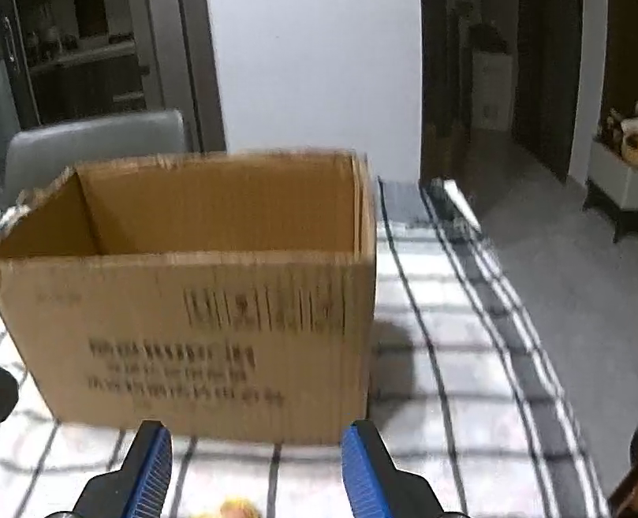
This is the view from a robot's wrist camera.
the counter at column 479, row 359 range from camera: 37.7 centimetres
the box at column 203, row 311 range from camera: 24.4 centimetres
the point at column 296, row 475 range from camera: 28.9 centimetres
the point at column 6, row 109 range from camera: 145.3 centimetres
